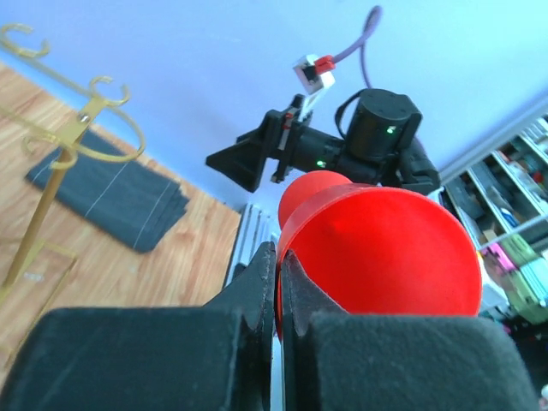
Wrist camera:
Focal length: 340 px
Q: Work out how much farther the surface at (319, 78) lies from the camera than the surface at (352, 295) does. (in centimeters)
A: 20.2 cm
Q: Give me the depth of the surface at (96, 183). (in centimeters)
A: 62.6 cm
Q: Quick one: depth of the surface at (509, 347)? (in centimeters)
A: 3.3 cm
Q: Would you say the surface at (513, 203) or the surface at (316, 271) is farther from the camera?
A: the surface at (513, 203)
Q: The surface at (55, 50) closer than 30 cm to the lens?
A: no
